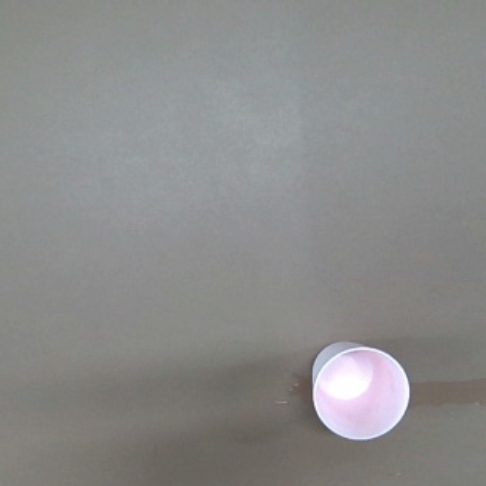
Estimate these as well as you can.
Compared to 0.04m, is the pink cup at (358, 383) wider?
yes
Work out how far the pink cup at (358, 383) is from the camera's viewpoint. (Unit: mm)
546mm
